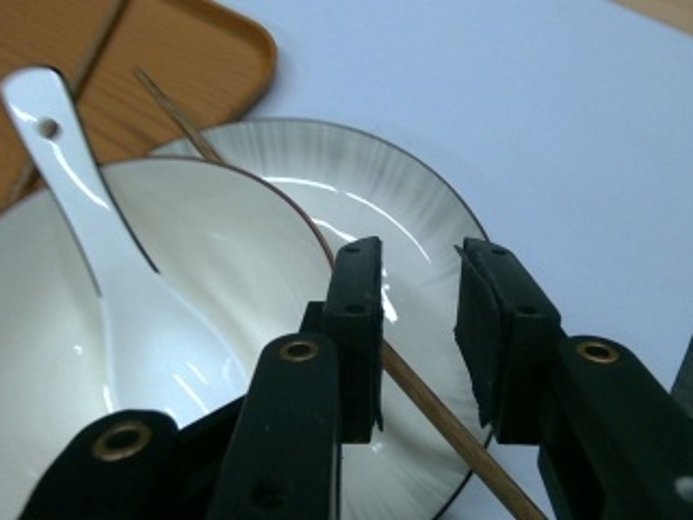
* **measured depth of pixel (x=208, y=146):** 8.2 in
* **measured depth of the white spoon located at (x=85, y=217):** 5.6 in
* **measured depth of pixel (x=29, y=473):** 5.6 in
